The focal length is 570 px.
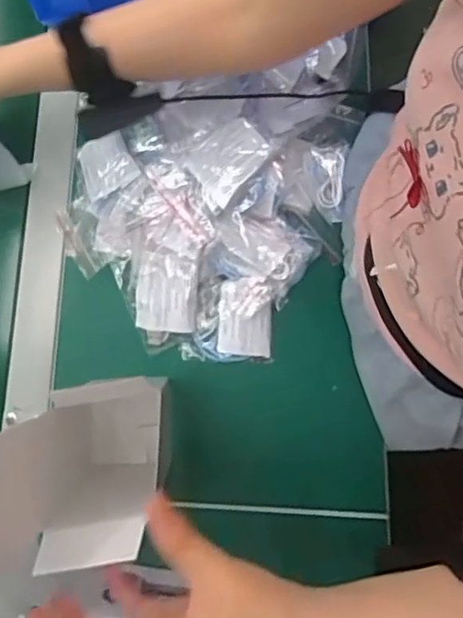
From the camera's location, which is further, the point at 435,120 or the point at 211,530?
the point at 211,530

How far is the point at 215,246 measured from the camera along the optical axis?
51.8cm

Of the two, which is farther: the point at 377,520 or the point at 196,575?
the point at 377,520

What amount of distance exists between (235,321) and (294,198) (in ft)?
0.424

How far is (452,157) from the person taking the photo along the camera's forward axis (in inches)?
9.90

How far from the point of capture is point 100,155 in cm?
52.5

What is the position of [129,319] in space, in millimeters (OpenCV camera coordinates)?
(-98, 5, 547)

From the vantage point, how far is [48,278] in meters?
0.557

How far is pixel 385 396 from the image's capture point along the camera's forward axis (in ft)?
1.706

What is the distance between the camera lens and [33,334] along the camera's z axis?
543mm

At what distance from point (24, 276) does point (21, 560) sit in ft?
0.756

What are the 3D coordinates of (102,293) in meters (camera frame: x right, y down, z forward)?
(-0.123, -0.019, 0.539)

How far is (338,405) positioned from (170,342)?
0.518 feet

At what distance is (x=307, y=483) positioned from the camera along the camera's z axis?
1.810 ft

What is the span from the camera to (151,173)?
1.641 ft

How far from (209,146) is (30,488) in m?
0.318

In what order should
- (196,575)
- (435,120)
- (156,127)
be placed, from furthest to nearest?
(156,127) > (196,575) > (435,120)

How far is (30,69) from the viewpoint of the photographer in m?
0.383

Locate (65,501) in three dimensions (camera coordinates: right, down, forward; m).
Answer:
(-0.138, 0.148, 0.504)

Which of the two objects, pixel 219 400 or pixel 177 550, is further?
pixel 219 400

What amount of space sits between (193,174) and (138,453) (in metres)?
0.249

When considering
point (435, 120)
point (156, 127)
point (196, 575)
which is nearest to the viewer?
point (435, 120)

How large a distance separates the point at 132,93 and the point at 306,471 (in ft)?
1.166
